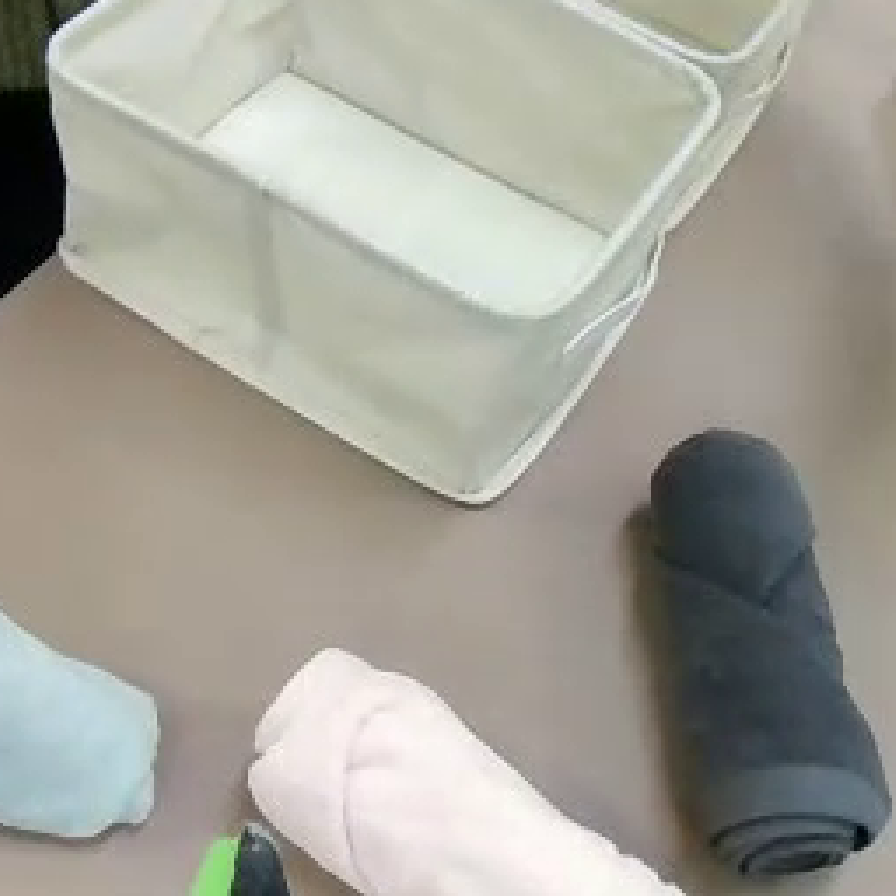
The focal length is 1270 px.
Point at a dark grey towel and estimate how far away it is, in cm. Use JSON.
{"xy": [775, 740], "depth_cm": 51.0}
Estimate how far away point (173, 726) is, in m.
0.535
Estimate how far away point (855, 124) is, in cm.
85.8
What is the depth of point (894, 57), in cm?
92.0
